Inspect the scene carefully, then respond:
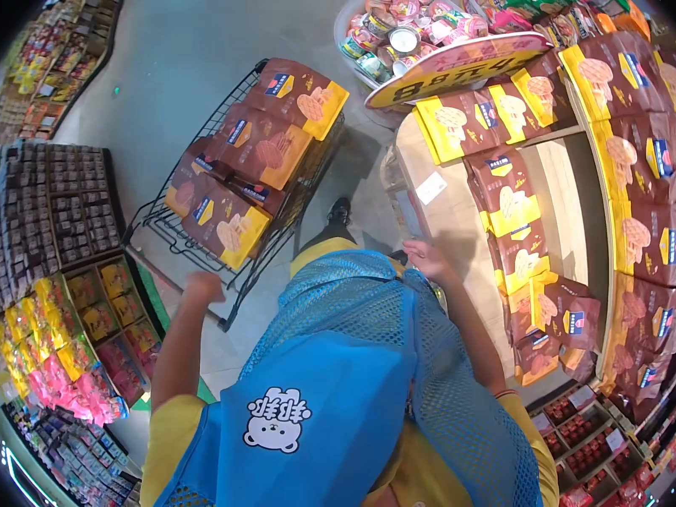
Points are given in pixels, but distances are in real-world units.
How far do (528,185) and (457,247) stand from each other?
0.29 meters

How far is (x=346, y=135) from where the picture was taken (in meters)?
1.37

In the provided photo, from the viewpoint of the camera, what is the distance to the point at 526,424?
8.76 inches

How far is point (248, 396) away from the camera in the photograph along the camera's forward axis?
19.6 centimetres

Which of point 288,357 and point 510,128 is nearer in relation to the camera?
point 288,357

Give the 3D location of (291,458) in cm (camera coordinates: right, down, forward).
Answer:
(-3.5, 14.6, 14.2)

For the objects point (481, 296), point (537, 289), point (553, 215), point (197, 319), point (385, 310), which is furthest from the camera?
point (481, 296)

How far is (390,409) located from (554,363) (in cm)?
101.7

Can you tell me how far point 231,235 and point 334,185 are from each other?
0.88 m

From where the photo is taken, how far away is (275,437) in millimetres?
158

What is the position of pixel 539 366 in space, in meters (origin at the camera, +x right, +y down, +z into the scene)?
(0.768, 0.425, 0.702)

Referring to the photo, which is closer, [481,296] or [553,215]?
[553,215]

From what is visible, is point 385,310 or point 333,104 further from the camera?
point 333,104

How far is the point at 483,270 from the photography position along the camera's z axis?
702mm

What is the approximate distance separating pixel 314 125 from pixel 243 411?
672 mm

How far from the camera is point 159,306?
169.8 centimetres

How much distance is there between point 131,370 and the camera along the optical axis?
4.555 feet

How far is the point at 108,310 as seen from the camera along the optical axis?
128.7 centimetres

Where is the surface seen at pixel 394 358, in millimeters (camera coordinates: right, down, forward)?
(55, 104, 240)

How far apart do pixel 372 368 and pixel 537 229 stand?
2.261ft

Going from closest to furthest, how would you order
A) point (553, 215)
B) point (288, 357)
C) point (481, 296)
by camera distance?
point (288, 357), point (553, 215), point (481, 296)

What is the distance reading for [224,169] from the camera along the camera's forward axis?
684mm

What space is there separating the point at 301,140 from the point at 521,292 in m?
0.78
